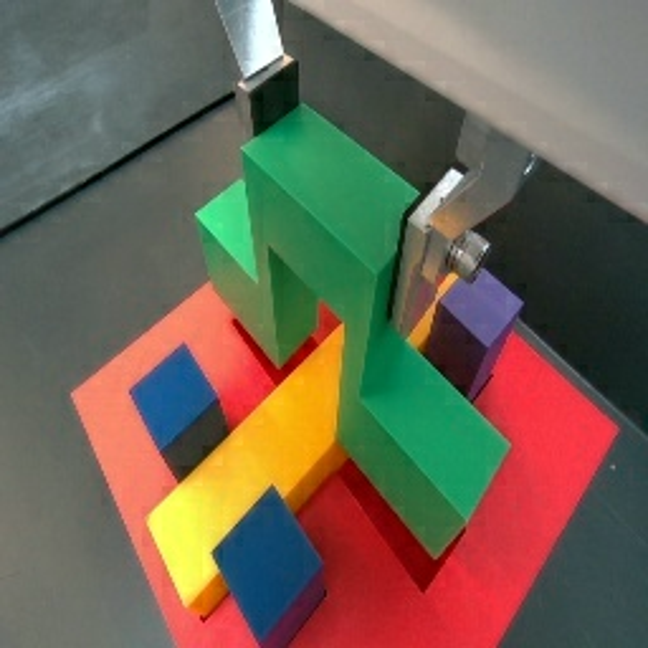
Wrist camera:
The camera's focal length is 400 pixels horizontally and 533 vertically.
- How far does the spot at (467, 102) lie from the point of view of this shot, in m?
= 0.070
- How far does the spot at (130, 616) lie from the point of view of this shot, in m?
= 0.234
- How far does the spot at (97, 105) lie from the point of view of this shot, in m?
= 0.408
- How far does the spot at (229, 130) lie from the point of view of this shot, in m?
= 0.445
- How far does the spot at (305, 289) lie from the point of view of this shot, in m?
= 0.197
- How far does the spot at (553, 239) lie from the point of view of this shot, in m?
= 0.279
